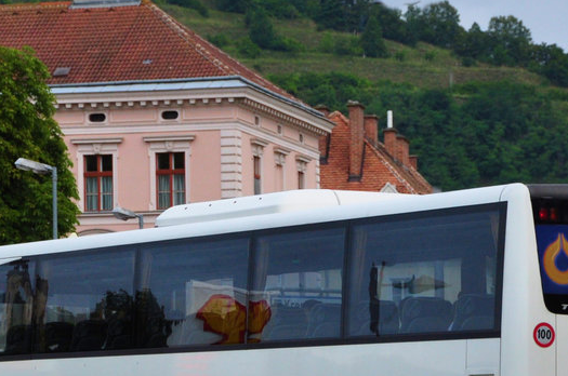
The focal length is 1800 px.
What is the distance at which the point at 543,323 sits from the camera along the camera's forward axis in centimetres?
1394

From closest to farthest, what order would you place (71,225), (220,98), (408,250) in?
1. (408,250)
2. (71,225)
3. (220,98)

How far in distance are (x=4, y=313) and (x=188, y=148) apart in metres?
47.9

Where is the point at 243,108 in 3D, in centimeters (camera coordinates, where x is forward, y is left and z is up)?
(6771, 150, 298)

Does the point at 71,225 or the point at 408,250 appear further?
the point at 71,225

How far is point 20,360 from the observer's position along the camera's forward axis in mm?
19810

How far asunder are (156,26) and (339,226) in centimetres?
5586

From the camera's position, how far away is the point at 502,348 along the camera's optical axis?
14030 millimetres

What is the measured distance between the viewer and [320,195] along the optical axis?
55.1 feet

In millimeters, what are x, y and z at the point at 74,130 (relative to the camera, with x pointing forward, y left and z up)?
(68638, 7958, 2189)

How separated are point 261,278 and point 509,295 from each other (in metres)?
3.18

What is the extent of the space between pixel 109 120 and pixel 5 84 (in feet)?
40.7

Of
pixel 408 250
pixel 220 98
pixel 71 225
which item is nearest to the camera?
pixel 408 250

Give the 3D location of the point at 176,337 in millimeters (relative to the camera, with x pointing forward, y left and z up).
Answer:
(17564, 1046, -1463)

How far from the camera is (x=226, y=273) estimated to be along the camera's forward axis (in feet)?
55.8

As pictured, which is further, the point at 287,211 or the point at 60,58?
the point at 60,58

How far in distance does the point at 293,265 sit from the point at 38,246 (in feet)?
14.6

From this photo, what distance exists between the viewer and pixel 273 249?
16.5 metres

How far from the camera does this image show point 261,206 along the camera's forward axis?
17.0m

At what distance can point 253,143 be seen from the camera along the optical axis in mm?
69093

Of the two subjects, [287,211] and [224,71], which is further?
[224,71]

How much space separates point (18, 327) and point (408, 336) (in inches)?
249

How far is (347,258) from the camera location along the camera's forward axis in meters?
15.7
